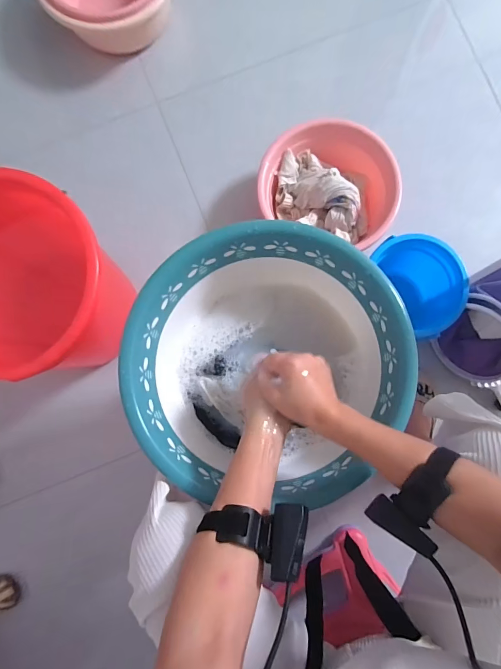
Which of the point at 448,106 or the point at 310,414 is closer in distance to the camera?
the point at 310,414

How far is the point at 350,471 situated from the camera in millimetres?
411

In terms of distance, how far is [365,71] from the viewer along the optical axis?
1072 millimetres

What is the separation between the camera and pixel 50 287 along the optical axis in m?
0.82

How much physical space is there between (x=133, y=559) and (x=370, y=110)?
1.27 metres

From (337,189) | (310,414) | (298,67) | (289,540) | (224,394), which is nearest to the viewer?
(289,540)

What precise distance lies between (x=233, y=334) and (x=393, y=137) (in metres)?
0.91

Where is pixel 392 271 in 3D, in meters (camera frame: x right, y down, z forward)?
(0.349, -0.148, 0.839)

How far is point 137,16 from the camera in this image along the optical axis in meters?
0.96

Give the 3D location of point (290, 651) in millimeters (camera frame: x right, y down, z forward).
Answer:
(49, 387, 379)

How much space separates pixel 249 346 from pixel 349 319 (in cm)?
16.0

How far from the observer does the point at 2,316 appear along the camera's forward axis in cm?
76.1

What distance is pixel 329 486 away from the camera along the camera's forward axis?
1.333 ft

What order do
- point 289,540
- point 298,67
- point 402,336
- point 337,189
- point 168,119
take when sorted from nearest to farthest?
point 289,540
point 402,336
point 337,189
point 168,119
point 298,67

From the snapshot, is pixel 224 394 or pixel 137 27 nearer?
pixel 224 394

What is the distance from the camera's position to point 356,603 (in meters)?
0.54

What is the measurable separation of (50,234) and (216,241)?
0.50 m

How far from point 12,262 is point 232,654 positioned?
2.589 ft

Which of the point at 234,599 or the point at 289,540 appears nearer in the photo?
the point at 234,599

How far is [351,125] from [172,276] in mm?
585

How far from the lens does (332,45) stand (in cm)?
107.6

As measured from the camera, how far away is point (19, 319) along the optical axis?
2.585 feet

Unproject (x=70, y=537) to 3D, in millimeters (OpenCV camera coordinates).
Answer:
(-441, 504, 827)
